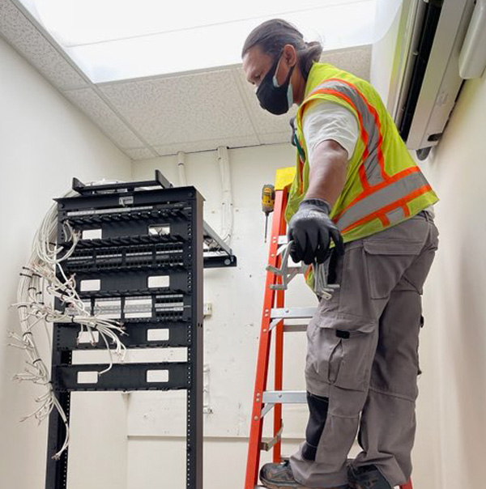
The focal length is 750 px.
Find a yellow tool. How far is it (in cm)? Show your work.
Pixel: (267, 202)
Endpoints: (266, 242), (269, 184)
Span in the image = sqrt((269 - 266)^2 + (242 - 184)^2) = 58 px
Physical span: about 28.2 cm
Depth = focal length * physical span / span in the image = 750 * 28.2 / 58 = 364.7 cm
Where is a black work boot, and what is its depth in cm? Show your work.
Pixel: (279, 476)
Endpoints: (260, 470), (303, 486)
Span in the image = sqrt((303 - 260)^2 + (486 - 470)^2) = 46 px
Physical span: about 14.9 cm
Depth = focal length * physical span / span in the image = 750 * 14.9 / 46 = 242.9 cm
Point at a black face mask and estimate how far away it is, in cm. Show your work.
Pixel: (275, 92)
Endpoints: (274, 114), (279, 57)
Span in the image = sqrt((279 - 274)^2 + (114 - 57)^2) = 57 px
Physical span: about 19.3 cm
Depth = focal length * physical span / span in the image = 750 * 19.3 / 57 = 253.9 cm
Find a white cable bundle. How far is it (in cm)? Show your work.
Pixel: (45, 312)
Endpoints: (53, 206), (57, 458)
Span in the image = sqrt((57 - 53)^2 + (458 - 206)^2) = 252 px
Physical span: about 97.6 cm
Depth = focal length * physical span / span in the image = 750 * 97.6 / 252 = 290.5 cm
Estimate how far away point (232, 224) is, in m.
4.386
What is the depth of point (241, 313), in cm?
422.7
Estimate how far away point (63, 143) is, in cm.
371.5
